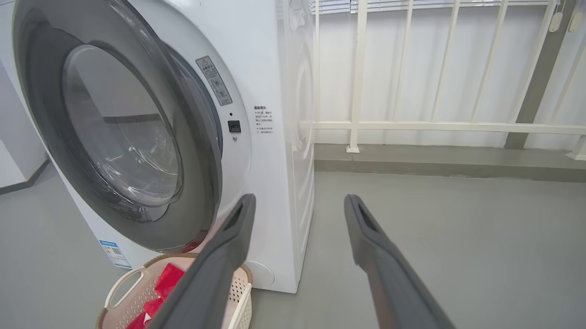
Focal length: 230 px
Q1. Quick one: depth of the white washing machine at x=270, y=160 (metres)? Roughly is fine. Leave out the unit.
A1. 0.40

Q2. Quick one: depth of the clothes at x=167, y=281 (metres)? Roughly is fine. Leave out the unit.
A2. 0.52

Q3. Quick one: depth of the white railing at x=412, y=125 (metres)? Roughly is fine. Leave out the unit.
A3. 1.09

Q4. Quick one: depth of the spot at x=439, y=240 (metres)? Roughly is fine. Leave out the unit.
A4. 0.71

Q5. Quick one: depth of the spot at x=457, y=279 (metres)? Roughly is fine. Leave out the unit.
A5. 0.57

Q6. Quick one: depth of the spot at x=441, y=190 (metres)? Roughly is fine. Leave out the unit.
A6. 0.96

